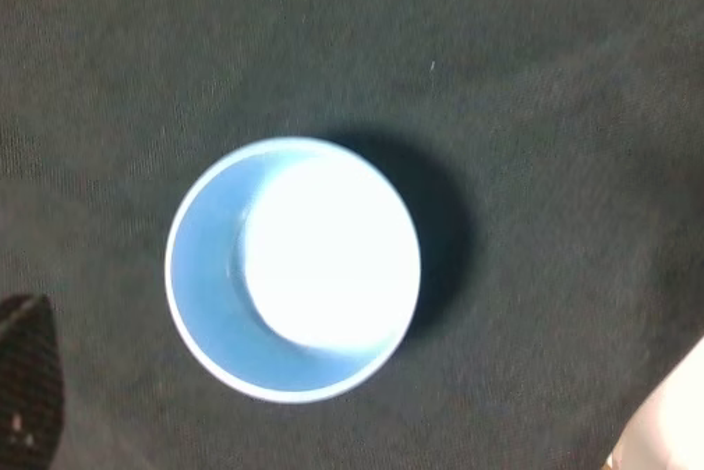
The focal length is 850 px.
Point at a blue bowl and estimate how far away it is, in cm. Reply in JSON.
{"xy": [293, 253], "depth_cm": 42.4}
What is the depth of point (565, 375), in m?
0.403
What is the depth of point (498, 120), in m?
0.419
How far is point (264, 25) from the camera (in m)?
0.444
